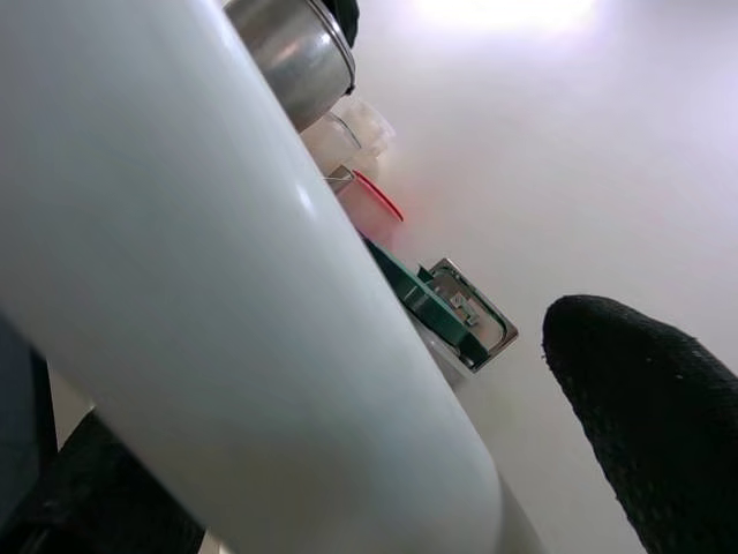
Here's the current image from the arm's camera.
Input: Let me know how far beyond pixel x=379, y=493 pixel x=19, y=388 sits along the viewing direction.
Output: By about 29.2 centimeters.
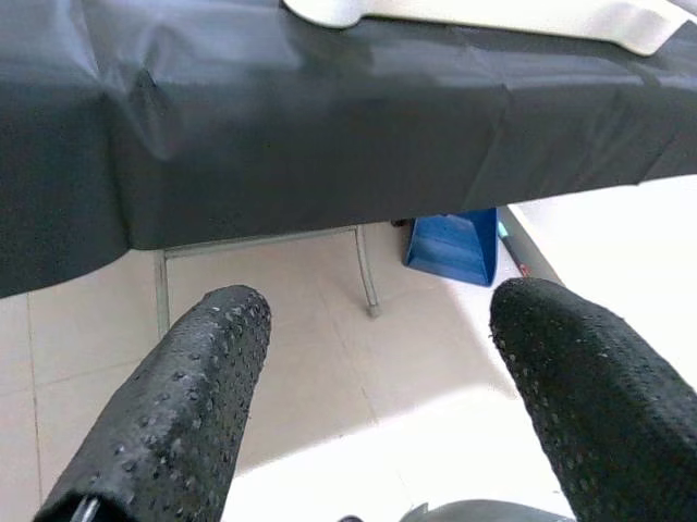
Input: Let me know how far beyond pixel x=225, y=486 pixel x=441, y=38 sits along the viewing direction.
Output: By about 24.4 centimeters.
